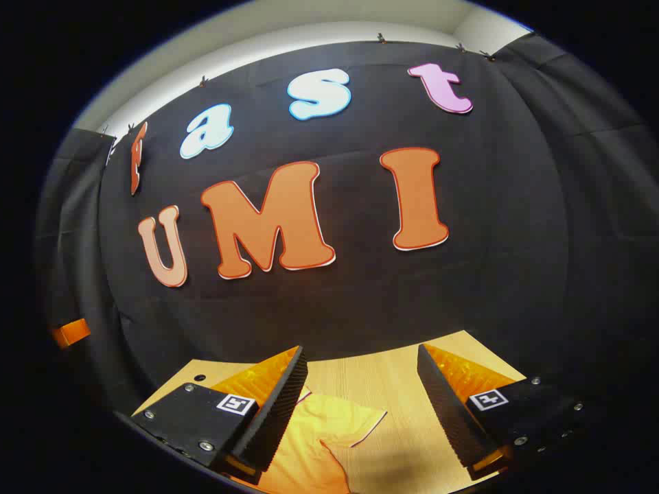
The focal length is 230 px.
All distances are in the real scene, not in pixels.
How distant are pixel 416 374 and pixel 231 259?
0.628 metres

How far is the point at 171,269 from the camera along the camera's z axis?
61.9cm

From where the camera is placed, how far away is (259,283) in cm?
60.5

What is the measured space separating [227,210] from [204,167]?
202 mm

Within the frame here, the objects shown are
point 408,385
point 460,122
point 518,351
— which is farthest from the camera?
point 518,351

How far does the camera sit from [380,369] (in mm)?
534

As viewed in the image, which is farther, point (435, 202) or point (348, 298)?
point (348, 298)

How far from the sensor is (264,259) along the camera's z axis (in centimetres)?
58.5

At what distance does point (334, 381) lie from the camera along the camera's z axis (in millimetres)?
520

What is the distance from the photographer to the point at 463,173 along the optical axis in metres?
0.506

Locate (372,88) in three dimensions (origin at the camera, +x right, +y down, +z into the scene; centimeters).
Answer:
(10.9, -54.9, 49.6)

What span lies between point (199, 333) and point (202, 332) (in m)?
0.024

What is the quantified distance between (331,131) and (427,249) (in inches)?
17.84

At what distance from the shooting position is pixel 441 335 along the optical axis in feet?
1.975

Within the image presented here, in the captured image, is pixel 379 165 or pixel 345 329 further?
pixel 345 329

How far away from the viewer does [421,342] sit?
610 millimetres

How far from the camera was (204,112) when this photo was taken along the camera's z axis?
566 mm

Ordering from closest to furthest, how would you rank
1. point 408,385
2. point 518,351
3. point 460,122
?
point 408,385
point 460,122
point 518,351

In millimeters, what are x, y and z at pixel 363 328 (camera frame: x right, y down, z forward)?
(98, 281, 616)

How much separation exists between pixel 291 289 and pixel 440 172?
553mm

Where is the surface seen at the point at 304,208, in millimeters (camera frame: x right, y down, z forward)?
(-66, -113, 558)

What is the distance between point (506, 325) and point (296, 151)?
95.0 cm
